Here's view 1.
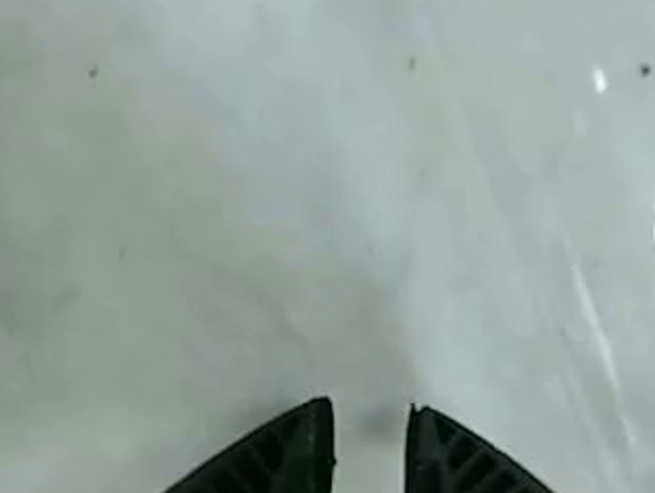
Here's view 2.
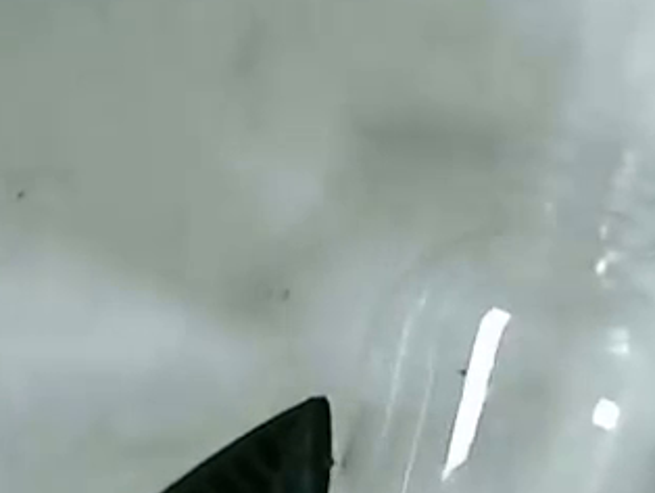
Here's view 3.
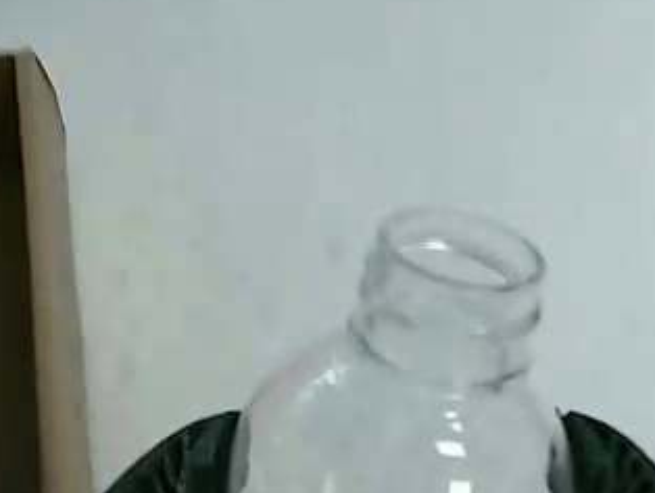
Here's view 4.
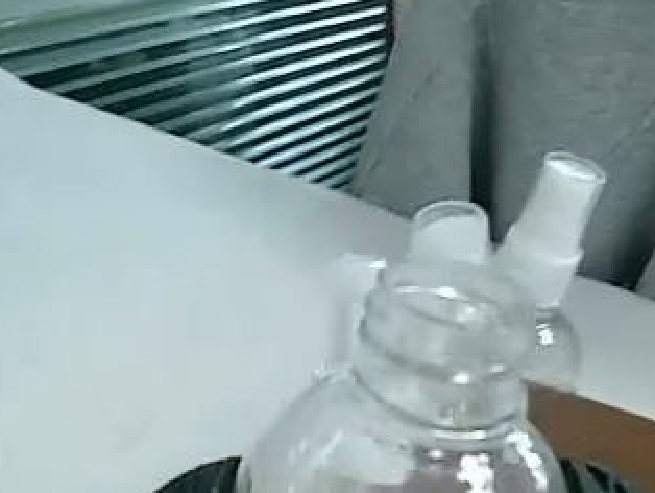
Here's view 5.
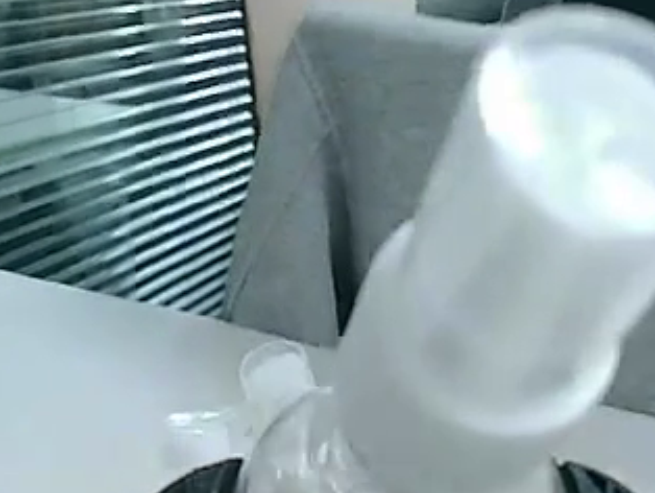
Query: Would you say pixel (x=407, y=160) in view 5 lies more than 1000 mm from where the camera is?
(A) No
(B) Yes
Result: (A) No
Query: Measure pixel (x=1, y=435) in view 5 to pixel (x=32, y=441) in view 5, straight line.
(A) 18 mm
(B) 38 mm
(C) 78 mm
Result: (A) 18 mm
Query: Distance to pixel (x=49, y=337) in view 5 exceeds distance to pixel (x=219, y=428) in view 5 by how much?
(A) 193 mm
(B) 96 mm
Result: (B) 96 mm
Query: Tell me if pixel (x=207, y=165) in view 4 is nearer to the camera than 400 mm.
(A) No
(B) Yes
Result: (A) No
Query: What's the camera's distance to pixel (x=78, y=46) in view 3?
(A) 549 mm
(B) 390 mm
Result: (B) 390 mm
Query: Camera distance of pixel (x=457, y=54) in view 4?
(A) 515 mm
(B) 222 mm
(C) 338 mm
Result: (A) 515 mm
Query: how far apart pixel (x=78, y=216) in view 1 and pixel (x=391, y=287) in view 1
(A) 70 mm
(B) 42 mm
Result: (B) 42 mm
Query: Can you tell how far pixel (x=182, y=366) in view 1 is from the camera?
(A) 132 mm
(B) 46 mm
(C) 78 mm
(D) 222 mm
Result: (A) 132 mm
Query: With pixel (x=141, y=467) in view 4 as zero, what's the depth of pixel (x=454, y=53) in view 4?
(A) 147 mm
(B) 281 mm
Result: (A) 147 mm
